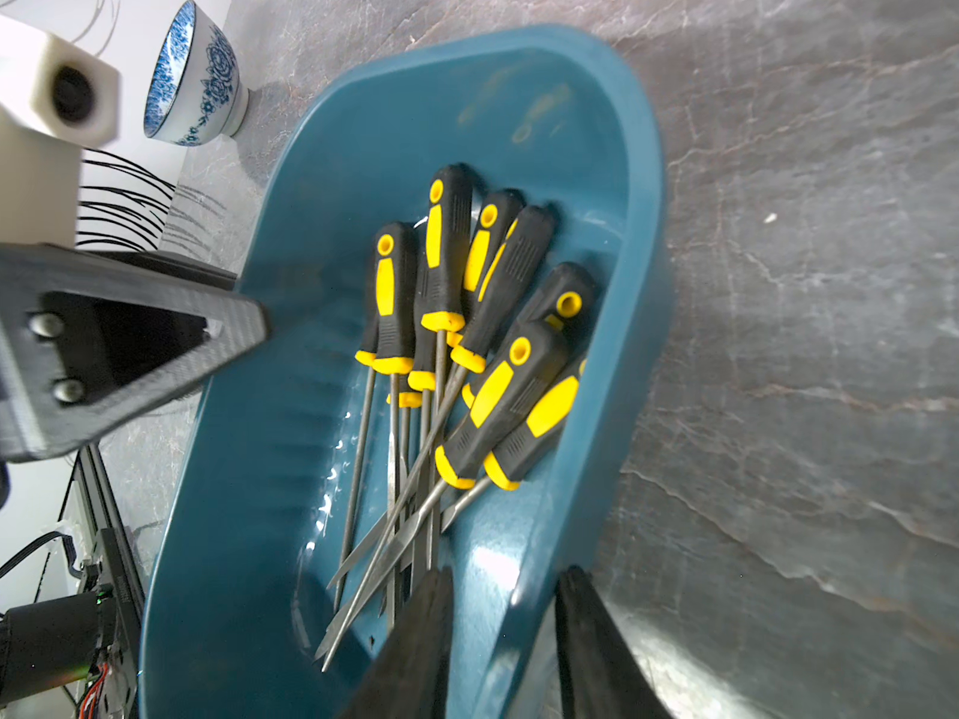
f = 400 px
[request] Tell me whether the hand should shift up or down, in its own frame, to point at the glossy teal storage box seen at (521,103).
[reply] Up.
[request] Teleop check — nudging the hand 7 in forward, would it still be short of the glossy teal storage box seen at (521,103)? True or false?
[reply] False.
